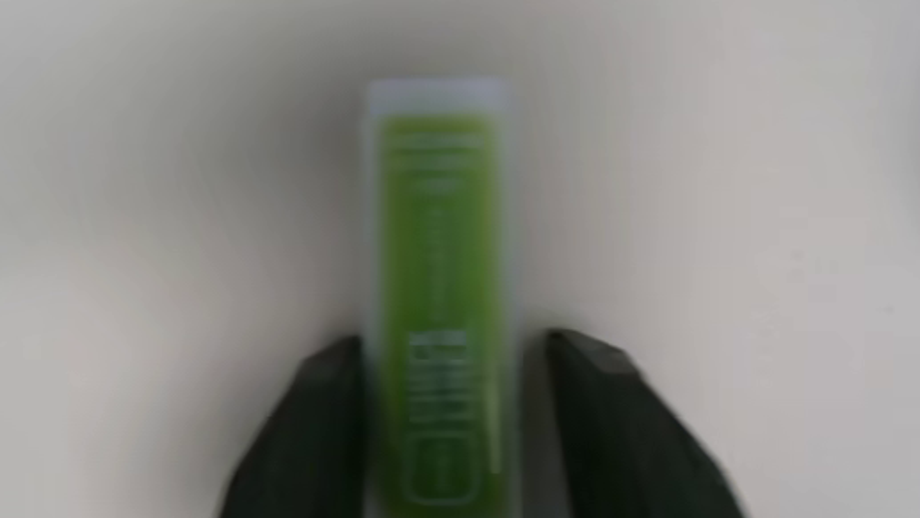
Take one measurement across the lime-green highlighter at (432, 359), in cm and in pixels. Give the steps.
Physical size ≈ 2.2 cm
Edges: (367, 360), (516, 358)
Apparent size = √((516 − 367)² + (360 − 358)²) = 149 px
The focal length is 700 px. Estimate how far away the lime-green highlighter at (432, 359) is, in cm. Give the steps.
Depth = focal length × physical size / apparent size = 700 × 2.2 / 149 = 10.3 cm
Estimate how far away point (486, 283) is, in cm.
10.3
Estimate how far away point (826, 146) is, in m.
0.11
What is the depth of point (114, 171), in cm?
11.8
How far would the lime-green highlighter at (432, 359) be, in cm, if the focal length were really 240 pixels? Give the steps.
Depth = focal length × physical size / apparent size = 240 × 2.2 / 149 = 3.5 cm
